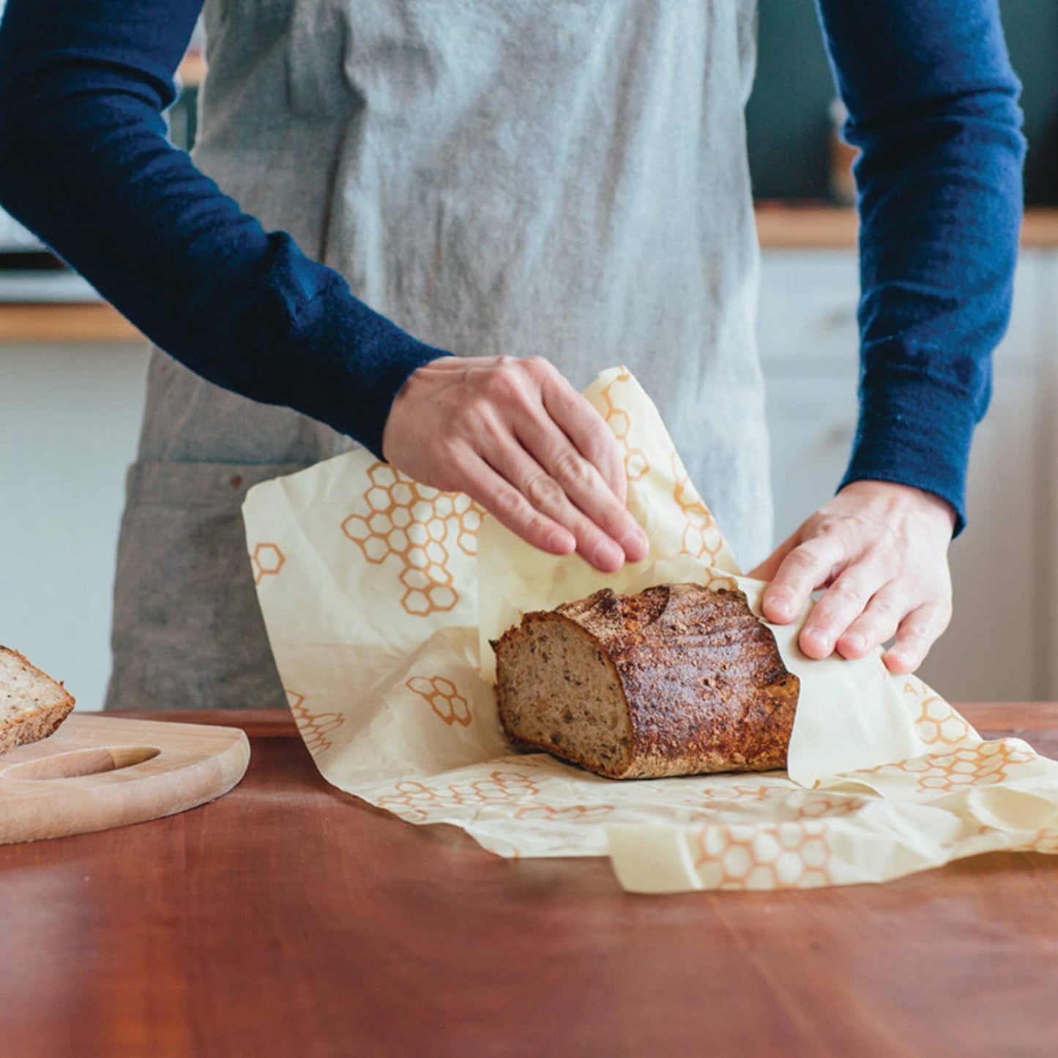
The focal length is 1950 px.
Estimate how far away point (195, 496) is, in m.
1.355
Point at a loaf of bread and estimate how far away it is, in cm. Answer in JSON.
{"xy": [649, 684], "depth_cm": 114.2}
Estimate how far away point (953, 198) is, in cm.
134.9
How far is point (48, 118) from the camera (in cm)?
121.9
